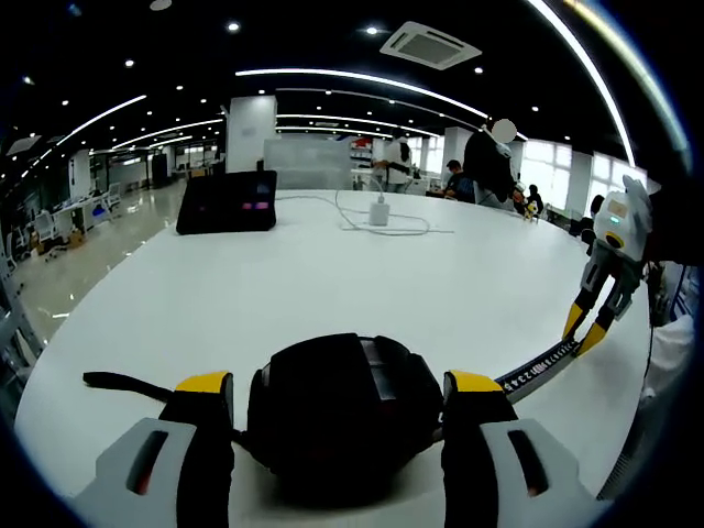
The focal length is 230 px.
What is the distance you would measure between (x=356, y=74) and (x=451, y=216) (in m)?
3.906

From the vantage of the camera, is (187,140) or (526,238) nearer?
(526,238)

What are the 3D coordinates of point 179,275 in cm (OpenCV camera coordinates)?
(-24.5, 1.1, 28.1)

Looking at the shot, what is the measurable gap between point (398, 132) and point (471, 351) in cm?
627.2

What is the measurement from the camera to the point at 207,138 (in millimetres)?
4431

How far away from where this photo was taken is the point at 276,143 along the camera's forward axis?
102.5 cm

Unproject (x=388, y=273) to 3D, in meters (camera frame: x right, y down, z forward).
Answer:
(0.062, 0.008, 0.333)

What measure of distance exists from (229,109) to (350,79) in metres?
2.598

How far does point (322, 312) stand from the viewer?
241mm

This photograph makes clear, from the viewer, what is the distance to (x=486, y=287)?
313mm

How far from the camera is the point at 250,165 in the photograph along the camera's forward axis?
13.869 ft

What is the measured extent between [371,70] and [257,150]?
9.006 ft

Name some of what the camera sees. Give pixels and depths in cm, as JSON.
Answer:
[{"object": "black tape measure case", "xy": [342, 413], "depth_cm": 5.8}]

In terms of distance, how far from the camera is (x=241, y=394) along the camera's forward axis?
14.2 cm

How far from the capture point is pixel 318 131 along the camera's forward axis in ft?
16.702

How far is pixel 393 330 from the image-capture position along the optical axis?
0.730ft

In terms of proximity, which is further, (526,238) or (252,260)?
(526,238)

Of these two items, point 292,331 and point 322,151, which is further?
point 322,151
